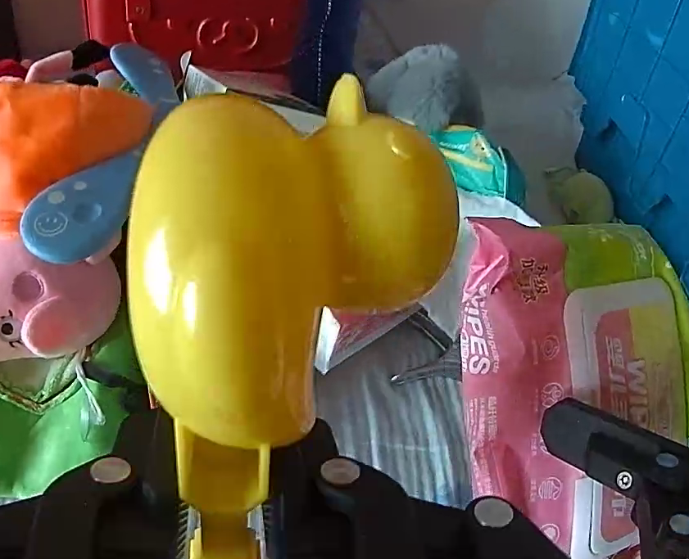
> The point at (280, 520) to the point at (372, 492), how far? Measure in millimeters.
17 mm
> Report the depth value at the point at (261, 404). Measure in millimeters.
74 mm
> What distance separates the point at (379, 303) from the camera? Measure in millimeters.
87 mm
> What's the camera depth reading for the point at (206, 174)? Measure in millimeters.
69 mm
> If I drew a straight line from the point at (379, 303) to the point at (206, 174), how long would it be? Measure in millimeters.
37 mm
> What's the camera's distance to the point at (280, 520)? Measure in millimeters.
82 mm
